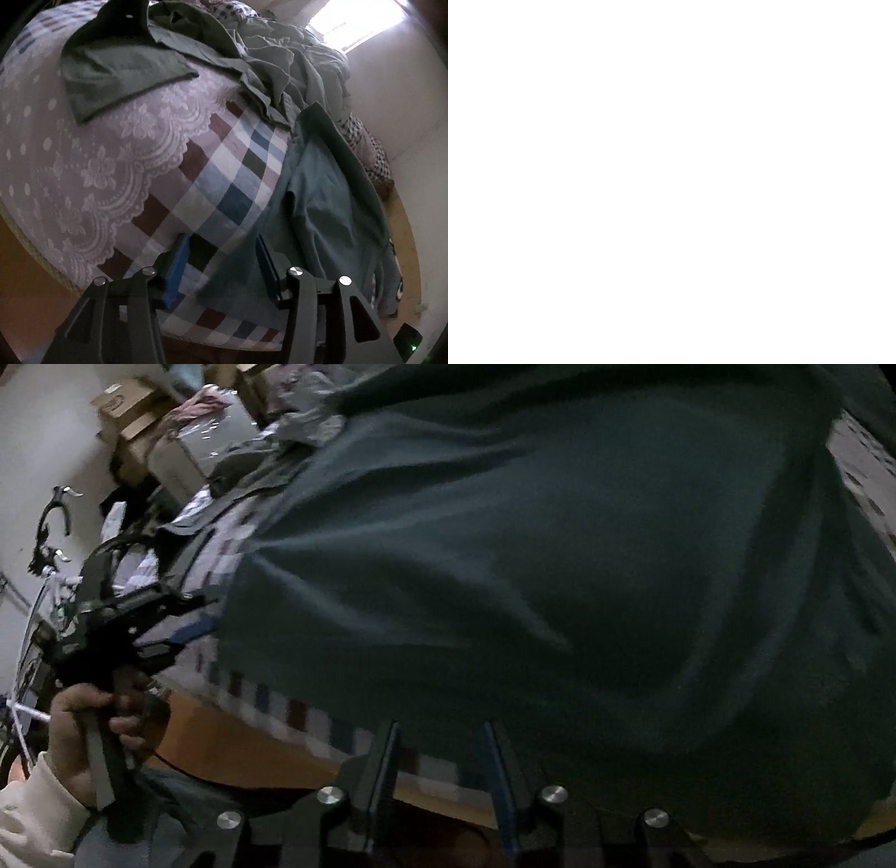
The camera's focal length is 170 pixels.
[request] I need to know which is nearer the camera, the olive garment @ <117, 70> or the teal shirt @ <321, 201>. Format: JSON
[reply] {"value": "olive garment"}
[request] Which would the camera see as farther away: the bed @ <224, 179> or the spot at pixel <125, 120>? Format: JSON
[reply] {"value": "bed @ <224, 179>"}
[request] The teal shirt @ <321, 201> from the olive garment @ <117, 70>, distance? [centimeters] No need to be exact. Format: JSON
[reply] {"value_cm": 26}
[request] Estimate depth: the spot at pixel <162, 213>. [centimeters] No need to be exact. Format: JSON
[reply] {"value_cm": 12}
